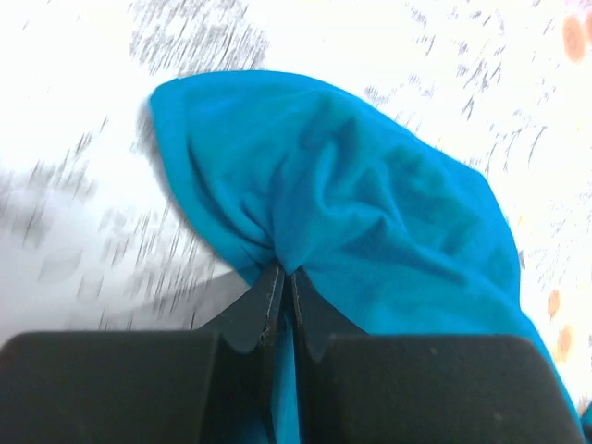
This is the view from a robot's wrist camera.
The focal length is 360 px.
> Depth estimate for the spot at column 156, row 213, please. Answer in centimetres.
It's roughly 13 centimetres from the lens.
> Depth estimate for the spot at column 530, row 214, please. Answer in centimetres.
It's roughly 26 centimetres from the lens.
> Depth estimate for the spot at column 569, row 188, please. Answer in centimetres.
It's roughly 28 centimetres from the lens.
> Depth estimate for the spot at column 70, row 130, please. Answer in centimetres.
It's roughly 12 centimetres from the lens.
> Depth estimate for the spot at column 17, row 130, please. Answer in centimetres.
It's roughly 11 centimetres from the lens.
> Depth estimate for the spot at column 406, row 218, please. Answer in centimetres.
It's roughly 17 centimetres from the lens.
